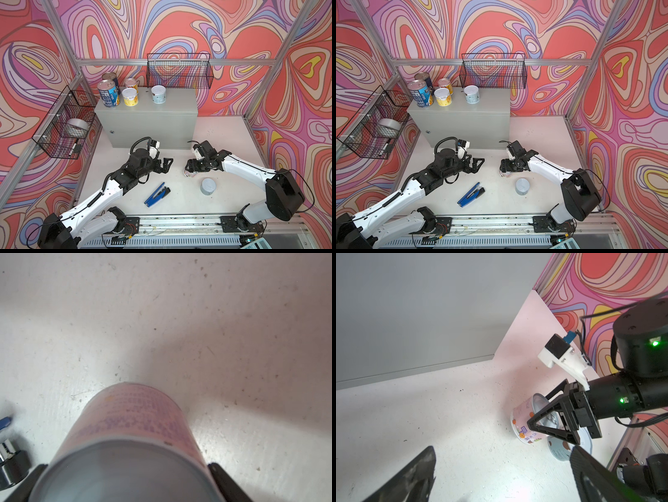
<question>Which one is less deep in the scene, the spot at pixel x=229, y=265 or the spot at pixel x=18, y=391?
(A) the spot at pixel x=229, y=265 (B) the spot at pixel x=18, y=391</question>
<answer>A</answer>
<question>Would you say the spot at pixel x=109, y=272 sits under 20 cm away from the camera?
(A) No (B) Yes</question>
<answer>B</answer>
<question>Range to the spot at pixel x=306, y=403?
(A) 3.5 cm (B) 7.1 cm (C) 29.1 cm (D) 14.4 cm</question>
<answer>D</answer>
